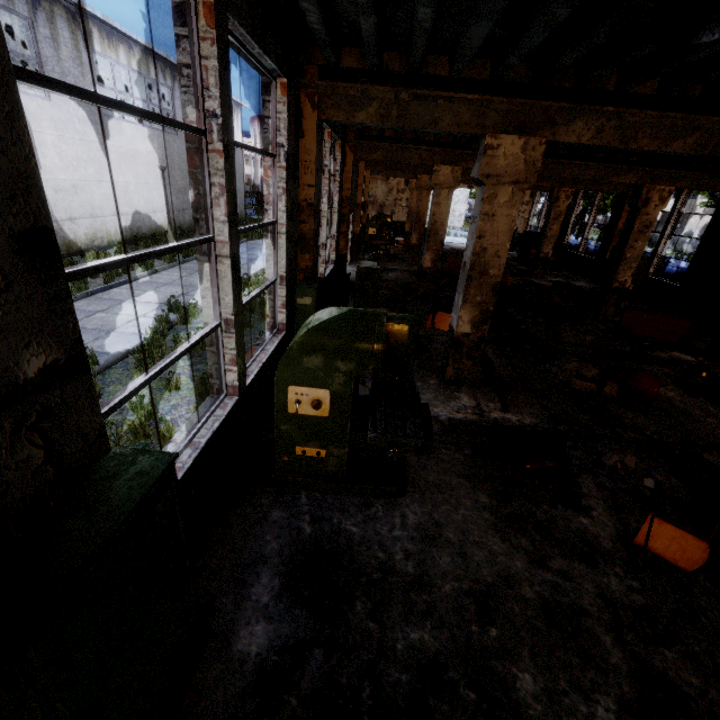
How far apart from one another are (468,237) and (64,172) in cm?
1465

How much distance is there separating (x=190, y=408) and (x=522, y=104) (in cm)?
601

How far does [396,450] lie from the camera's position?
3180 mm

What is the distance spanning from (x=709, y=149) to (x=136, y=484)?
7521 millimetres

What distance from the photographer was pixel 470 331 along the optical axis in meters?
6.13

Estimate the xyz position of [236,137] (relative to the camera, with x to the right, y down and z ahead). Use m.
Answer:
(-9.03, -16.28, 26.38)

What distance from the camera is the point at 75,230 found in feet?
43.9

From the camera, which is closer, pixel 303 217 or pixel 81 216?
pixel 303 217

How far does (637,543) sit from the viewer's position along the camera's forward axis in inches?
148

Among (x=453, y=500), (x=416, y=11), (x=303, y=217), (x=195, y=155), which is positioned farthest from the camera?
(x=303, y=217)

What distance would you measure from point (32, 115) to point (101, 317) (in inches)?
336

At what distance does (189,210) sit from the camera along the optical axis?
21.0 m

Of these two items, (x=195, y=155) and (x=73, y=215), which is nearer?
(x=195, y=155)

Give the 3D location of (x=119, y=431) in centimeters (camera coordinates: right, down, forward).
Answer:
(-289, 86, 433)

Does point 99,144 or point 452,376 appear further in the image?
point 99,144

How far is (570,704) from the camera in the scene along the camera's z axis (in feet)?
8.18

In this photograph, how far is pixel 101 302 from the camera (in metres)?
9.26

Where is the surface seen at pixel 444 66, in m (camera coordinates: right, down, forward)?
(1.07, -3.71, 4.55)

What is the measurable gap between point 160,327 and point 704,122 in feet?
30.7

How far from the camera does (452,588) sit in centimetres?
316

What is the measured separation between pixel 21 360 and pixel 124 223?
714 inches

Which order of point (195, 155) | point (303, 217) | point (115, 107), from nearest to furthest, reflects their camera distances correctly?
1. point (115, 107)
2. point (195, 155)
3. point (303, 217)

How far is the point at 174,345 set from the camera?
683cm
